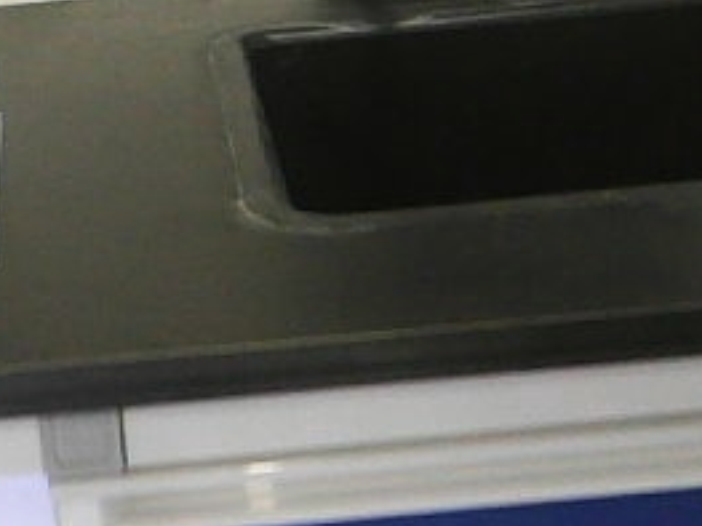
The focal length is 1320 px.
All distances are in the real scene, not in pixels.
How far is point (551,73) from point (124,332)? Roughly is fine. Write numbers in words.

Sixty-one centimetres.

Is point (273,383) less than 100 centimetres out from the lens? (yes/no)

Yes.

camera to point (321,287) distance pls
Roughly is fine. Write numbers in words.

Sixty-two centimetres.

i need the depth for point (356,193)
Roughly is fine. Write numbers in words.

One hundred twelve centimetres.

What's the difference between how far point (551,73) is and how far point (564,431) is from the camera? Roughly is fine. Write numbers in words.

Forty-eight centimetres.

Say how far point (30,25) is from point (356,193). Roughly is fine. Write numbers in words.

Thirty-two centimetres.

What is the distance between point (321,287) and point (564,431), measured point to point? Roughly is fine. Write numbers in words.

Thirteen centimetres.

